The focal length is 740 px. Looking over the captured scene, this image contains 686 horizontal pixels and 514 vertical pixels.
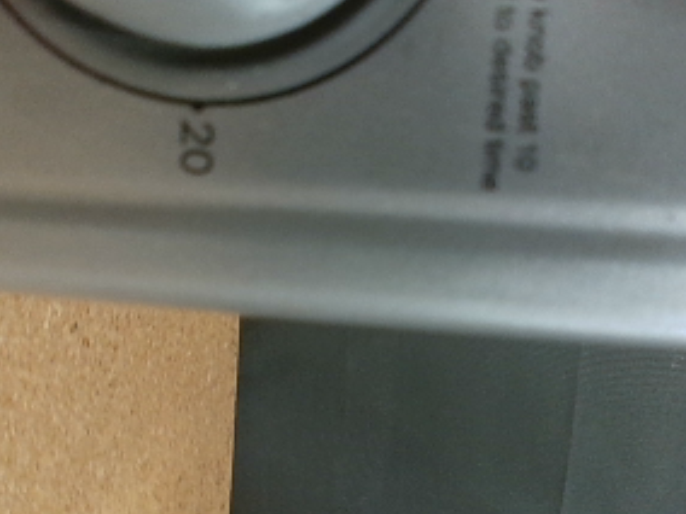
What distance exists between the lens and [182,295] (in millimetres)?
62

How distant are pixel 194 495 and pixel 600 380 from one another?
22.3cm

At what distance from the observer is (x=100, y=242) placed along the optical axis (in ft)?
0.200

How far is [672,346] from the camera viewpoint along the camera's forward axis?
0.200 ft

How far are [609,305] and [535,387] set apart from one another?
1.177ft

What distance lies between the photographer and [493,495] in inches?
16.38

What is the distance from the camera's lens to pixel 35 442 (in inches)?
9.57

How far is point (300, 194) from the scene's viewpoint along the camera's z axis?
0.193 ft

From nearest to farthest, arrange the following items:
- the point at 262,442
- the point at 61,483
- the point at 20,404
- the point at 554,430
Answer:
the point at 20,404 < the point at 61,483 < the point at 554,430 < the point at 262,442

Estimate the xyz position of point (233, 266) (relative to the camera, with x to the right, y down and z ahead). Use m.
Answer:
(-0.009, 0.001, 0.060)

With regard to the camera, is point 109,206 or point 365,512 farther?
point 365,512

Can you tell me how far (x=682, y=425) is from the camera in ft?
1.266

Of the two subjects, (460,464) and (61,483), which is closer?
(61,483)

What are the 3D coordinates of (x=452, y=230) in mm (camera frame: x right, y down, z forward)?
(9, -2, 58)

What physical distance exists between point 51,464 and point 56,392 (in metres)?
0.025

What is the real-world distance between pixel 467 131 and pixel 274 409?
0.401 metres

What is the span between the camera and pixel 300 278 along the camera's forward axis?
6.0cm

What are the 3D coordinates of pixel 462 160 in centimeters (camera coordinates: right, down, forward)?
(0.9, -0.8, 5.7)

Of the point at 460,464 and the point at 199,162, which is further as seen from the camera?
the point at 460,464

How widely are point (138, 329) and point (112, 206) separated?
0.851 feet

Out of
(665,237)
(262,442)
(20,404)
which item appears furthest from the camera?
(262,442)

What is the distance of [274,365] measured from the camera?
0.438 metres
